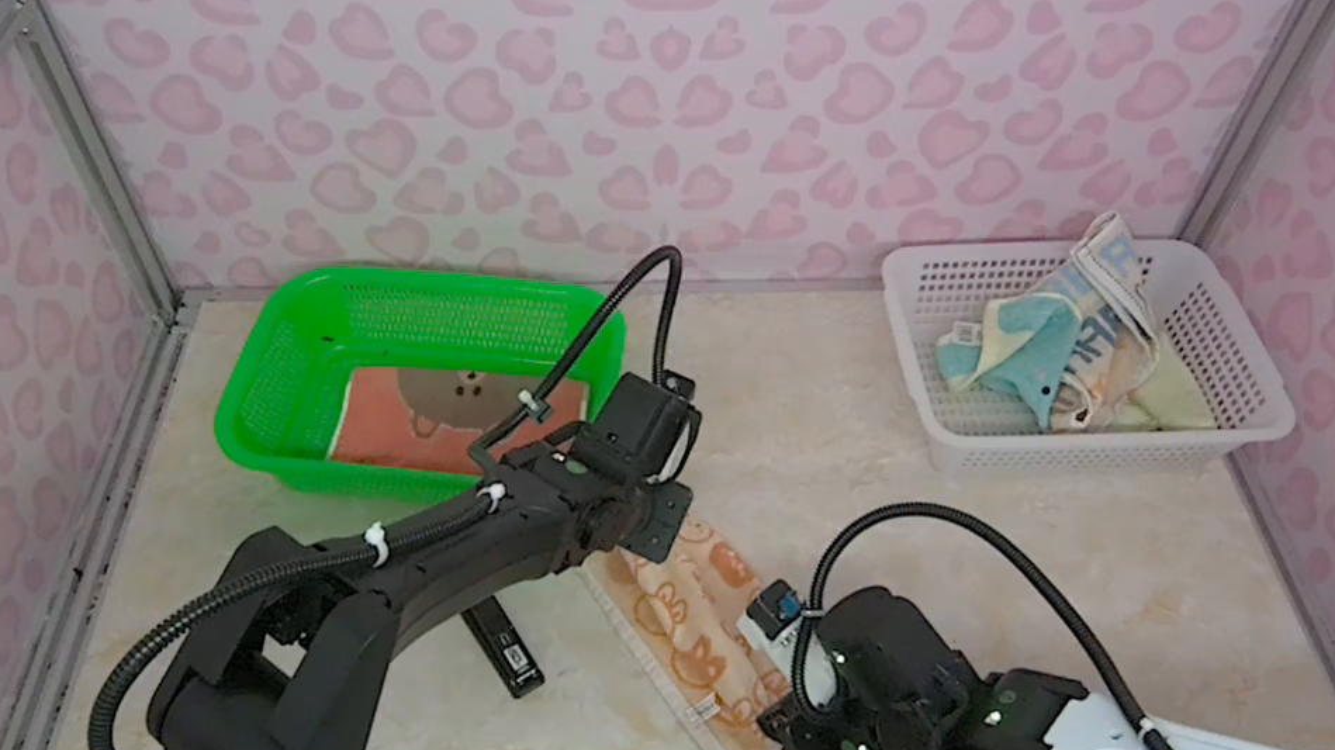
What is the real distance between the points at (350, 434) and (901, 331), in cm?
56.6
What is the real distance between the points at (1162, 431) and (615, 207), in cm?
61.5
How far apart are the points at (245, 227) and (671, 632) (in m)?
0.680
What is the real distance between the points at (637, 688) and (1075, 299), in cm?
60.4
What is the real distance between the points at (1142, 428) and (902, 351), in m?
0.273
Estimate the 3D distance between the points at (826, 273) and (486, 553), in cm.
77.9
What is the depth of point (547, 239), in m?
1.215
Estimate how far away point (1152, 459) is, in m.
1.023
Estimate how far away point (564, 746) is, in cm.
88.9
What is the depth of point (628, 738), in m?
0.896
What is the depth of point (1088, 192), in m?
1.171
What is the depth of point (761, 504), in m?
1.051
